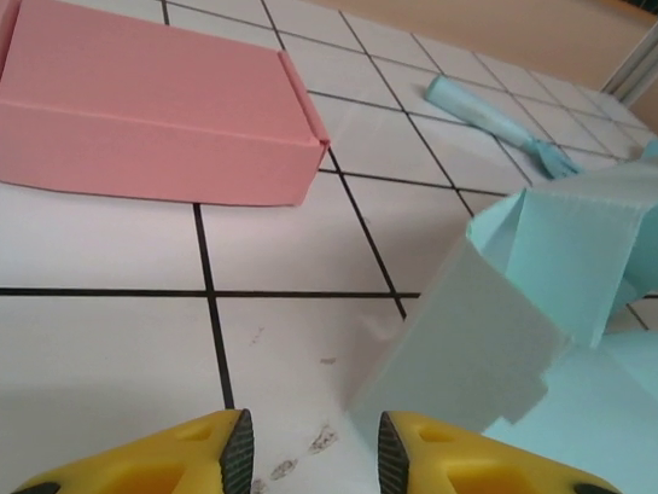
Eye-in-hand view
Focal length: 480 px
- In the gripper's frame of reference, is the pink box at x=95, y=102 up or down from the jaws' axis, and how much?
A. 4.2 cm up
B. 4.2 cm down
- A. 4.2 cm up
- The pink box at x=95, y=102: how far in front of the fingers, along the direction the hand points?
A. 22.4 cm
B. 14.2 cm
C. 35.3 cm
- B. 14.2 cm
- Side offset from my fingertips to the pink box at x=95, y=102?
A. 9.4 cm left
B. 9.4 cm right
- A. 9.4 cm left
